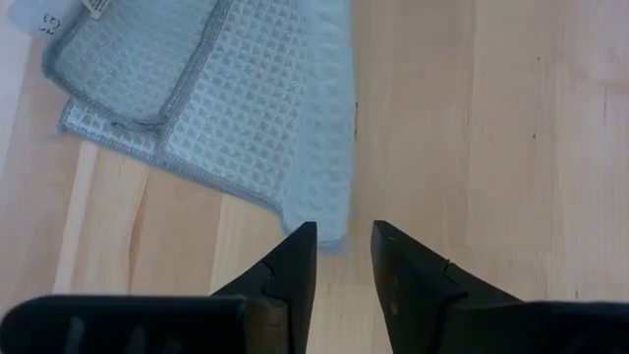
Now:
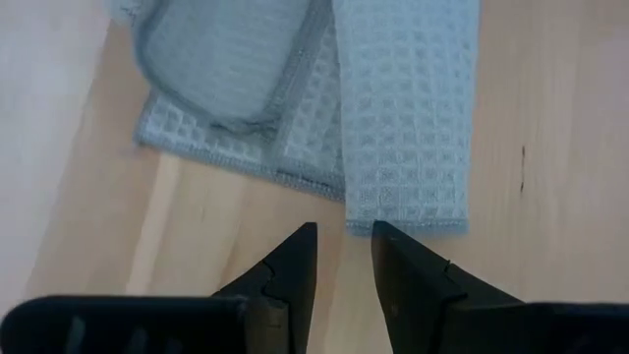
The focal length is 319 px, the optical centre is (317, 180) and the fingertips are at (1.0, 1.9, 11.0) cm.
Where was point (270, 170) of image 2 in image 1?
[159, 160]
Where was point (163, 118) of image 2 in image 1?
[82, 112]
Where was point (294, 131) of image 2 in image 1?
[174, 133]
